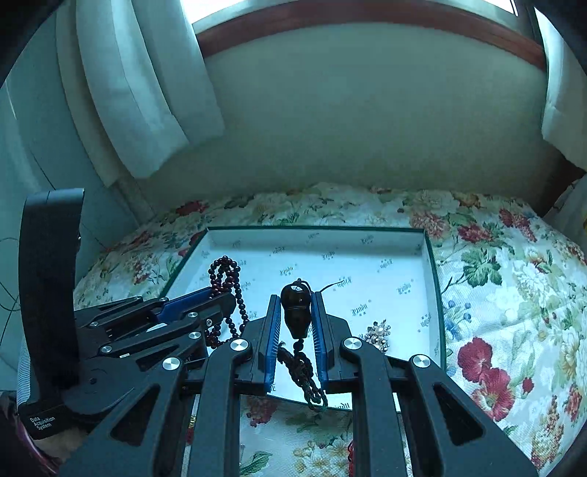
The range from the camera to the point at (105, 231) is 55.6 centimetres.
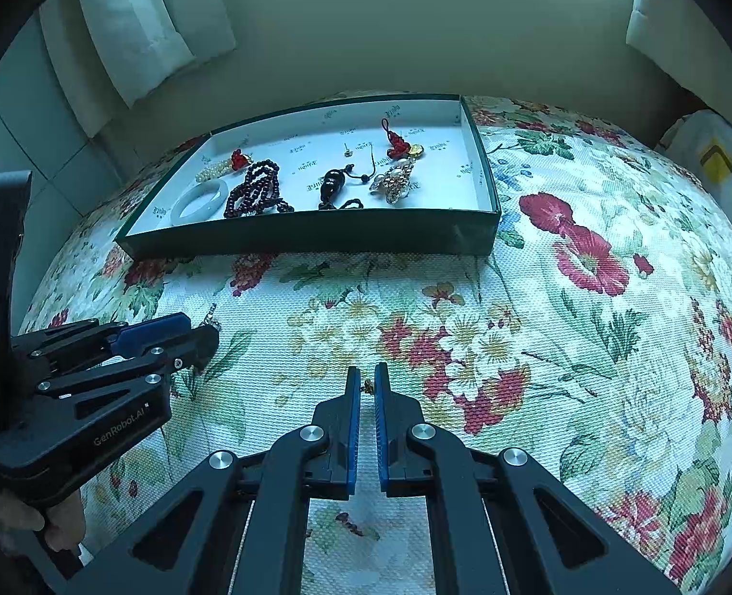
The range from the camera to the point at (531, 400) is 11.7 centimetres.
